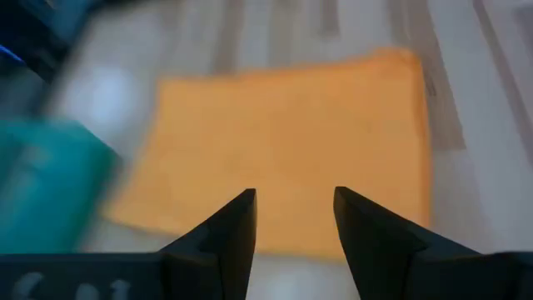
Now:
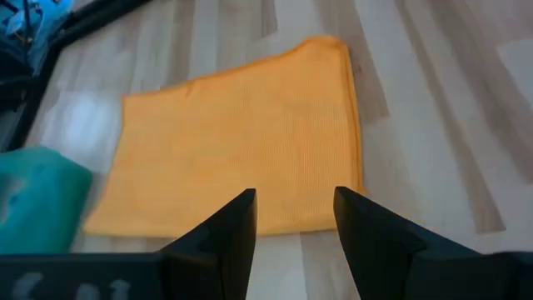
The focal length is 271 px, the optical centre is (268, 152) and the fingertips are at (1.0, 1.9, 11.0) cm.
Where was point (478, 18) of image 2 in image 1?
out of view
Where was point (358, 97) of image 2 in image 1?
[430, 121]
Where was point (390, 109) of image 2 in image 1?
[466, 139]
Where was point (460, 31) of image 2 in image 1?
out of view
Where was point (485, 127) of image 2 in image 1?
out of view
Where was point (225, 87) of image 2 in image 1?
[278, 88]
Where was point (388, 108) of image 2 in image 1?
[464, 138]
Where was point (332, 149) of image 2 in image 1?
[398, 172]
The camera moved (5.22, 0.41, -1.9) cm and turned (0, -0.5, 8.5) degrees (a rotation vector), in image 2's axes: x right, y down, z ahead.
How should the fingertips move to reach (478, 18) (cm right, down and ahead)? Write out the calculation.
Match in image 1: out of view, so can't triangulate
Depth by eye ≈ 22.5 cm
Right of the camera ≈ 17.7 cm
Down from the camera ≈ -11.3 cm
Offset = (right, down, depth) − fingertips = (17.7, -11.3, 22.5) − (1.0, 1.9, 11.0) = (16.7, -13.2, 11.5) cm
Between the fingers? no
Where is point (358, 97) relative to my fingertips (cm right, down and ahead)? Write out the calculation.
Match in image 1: (430, 121)
Lens distortion: small
Corrected for the turn = (430, 121) rotated by (0, 0.5, -8.5) degrees = (427, 97)
Parallax in x = 427 − 358 = 69 px
Pixels from centre = 427 − 268 = 159 px
Depth = (focal length × move right − pixels from centre × move ahead) ÷ parallax = (271 × 5.22 − 159 × (-1.9)) ÷ 69 = (1414.62 − (-302.1)) ÷ 69 = 1716.72 ÷ 69 = 24.9 cm
Right of the camera = (x − centre x) × depth ÷ focal length = (358 − 268) × 24.9 ÷ 271 = 8.3 cm
Down from the camera = (y − centre y) × depth ÷ focal length = (97 − 152) × 24.9 ÷ 271 = -5.1 cm
Offset = (right, down, depth) − fingertips = (8.3, -5.1, 24.9) − (1.0, 1.9, 11.0) = (7.3, -7.0, 13.9) cm
Between the fingers? no
